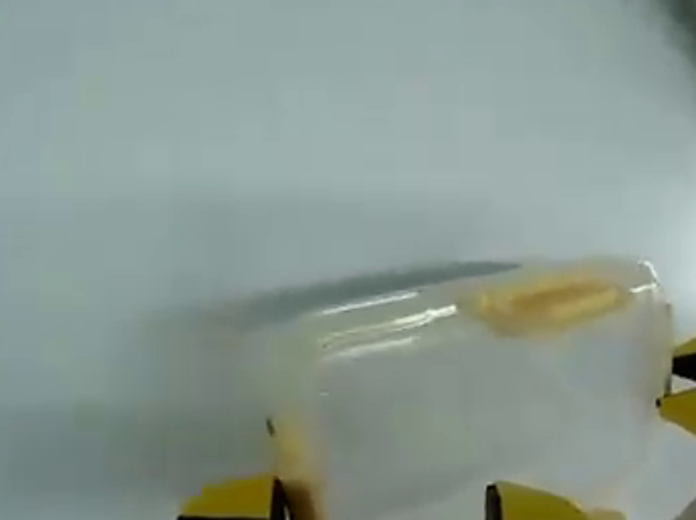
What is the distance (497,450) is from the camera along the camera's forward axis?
0.18 metres

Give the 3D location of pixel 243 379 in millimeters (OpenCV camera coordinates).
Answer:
(-43, 48, 164)

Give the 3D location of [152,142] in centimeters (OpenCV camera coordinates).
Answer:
(-8.0, -4.8, 15.6)

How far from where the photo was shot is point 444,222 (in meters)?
0.20

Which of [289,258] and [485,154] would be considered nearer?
[289,258]

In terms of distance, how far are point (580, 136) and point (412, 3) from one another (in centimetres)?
13.2

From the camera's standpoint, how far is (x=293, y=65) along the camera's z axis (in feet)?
0.58

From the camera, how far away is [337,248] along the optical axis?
0.18 meters

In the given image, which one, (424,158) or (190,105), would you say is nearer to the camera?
(190,105)

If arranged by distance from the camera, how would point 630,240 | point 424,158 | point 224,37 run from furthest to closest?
point 630,240 > point 424,158 > point 224,37

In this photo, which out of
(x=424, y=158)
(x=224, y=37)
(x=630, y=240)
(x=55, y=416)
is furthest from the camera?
(x=630, y=240)

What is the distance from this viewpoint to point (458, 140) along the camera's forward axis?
0.664ft

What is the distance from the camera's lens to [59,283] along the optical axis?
0.14 metres

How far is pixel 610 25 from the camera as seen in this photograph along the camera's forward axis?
0.26m

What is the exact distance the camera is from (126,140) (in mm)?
153

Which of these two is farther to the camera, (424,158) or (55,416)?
(424,158)

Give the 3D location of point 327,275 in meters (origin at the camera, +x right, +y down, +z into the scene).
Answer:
(-0.008, 0.006, 0.178)

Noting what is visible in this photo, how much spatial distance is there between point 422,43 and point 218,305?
0.16 m

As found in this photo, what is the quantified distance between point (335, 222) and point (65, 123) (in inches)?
4.99

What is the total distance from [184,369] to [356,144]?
119mm

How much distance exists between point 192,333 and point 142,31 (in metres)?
0.13

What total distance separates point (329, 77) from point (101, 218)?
11.5cm

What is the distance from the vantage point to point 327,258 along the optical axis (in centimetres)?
17.8
